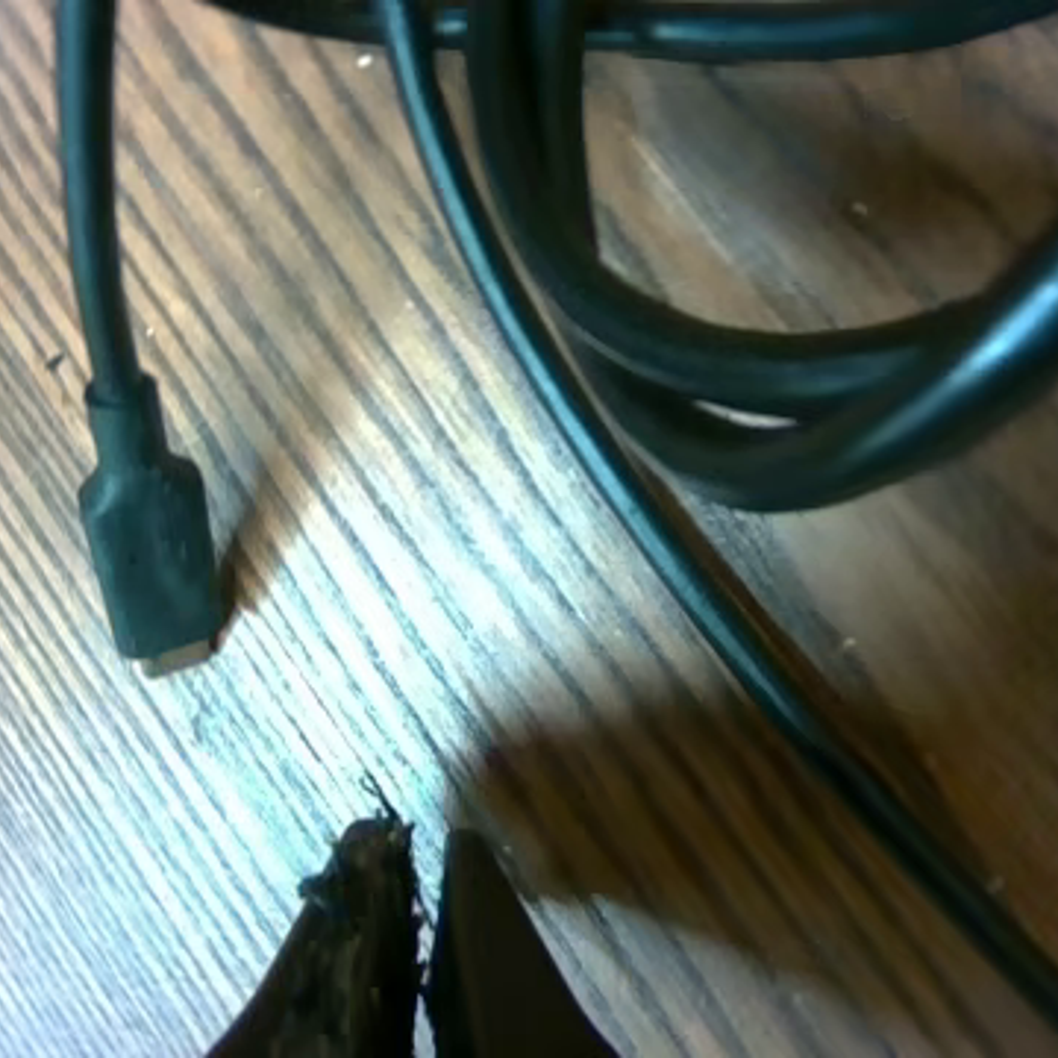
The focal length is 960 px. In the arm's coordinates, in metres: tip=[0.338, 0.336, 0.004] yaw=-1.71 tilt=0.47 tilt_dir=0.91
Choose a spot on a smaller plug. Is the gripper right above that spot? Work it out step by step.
Smaller plug: pixel (139, 495)
Where the gripper would land: (481, 816)
Gap right in the picture ≈ -0.037 m
Gap up in the picture ≈ 0.035 m
Picture right, in the arm's axes = (cos(yaw), sin(yaw)) = (cos(-1.71), sin(-1.71)) = (-0.139, -0.990)
Picture up, in the arm's axes = (-sin(yaw), cos(yaw)) = (0.990, -0.139)
Move = gap right × picture right + gap up × picture up = -0.037 × (-0.139, -0.990) + 0.035 × (0.990, -0.139) = (0.040, 0.032) m
New position = tip + move = (0.338, 0.336) + (0.040, 0.032) = (0.378, 0.368) m
Distance to move = √(0.040² + 0.032²) = 0.051 m
Lined up (within 0.02 m)? 0.051 ≥ 0.02, so no
